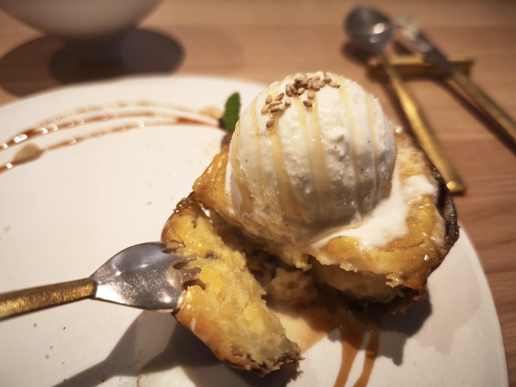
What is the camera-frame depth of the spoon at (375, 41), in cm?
23.3
